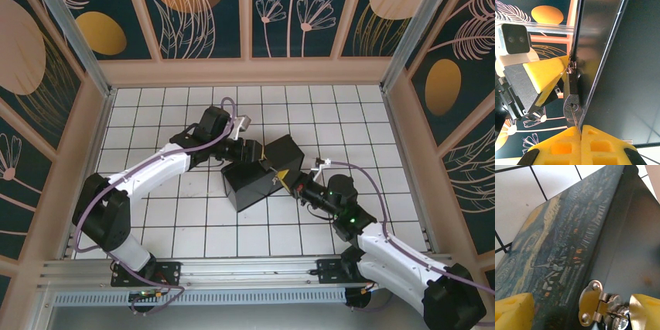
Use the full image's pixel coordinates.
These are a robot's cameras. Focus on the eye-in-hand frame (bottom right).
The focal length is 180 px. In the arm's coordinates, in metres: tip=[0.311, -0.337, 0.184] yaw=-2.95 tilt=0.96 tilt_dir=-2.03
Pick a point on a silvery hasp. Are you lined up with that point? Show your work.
Silvery hasp: pixel (590, 303)
Going straight down, the gripper lands at: (581, 302)
Gap right in the image ≈ 0.001 m
Gap up in the image ≈ 0.000 m
Image right, in the arm's axes = (cos(yaw), sin(yaw)) = (cos(-2.95), sin(-2.95)) = (-0.982, -0.190)
Image up, in the arm's axes = (-sin(yaw), cos(yaw)) = (0.190, -0.982)
Move = gap right × image right + gap up × image up = 0.001 × (-0.982, -0.190) + 0.000 × (0.190, -0.982) = (-0.001, 0.000) m
New position = tip + move = (0.311, -0.337) + (-0.001, 0.000) = (0.310, -0.337) m
Distance to move = √((-0.001)² + 0.000²) = 0.001 m
Lined up (within 0.02 m)? 0.001 < 0.02, so yes
